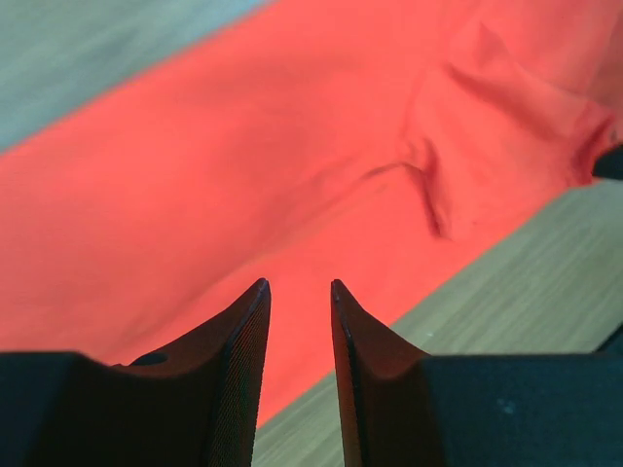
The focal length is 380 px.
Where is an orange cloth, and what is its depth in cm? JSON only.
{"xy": [362, 141], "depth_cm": 22.2}
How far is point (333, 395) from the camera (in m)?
0.26
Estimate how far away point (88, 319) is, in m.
0.20
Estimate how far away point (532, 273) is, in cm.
29.3
